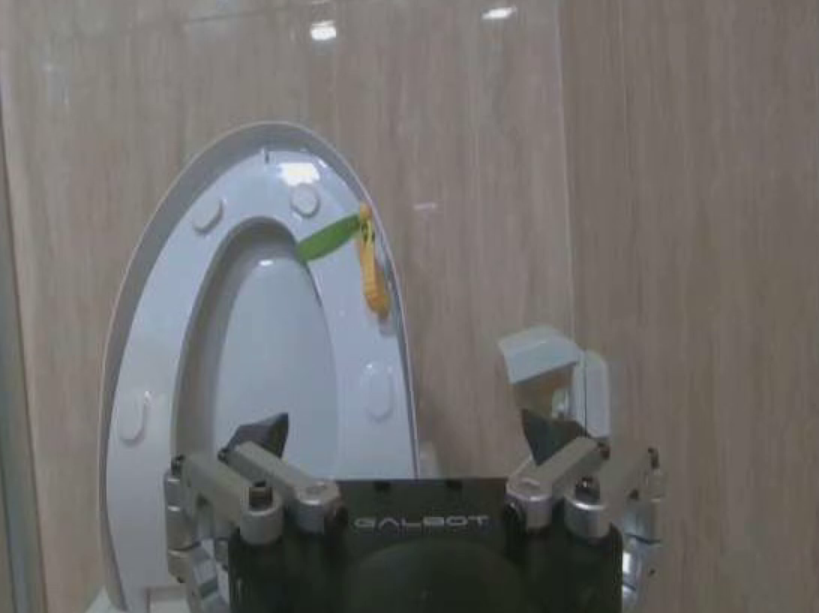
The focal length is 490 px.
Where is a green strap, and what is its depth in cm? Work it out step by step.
Pixel: (332, 237)
Edge pixels: (301, 254), (358, 222)
Size in the image = sqrt((358 - 301)^2 + (254 - 222)^2) = 65 px
Actual size: about 7.9 cm
Distance = focal length * actual size / size in the image = 490 * 7.9 / 65 = 59.6 cm
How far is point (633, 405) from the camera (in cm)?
64.2
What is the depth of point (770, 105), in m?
0.379
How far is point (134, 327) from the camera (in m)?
0.622
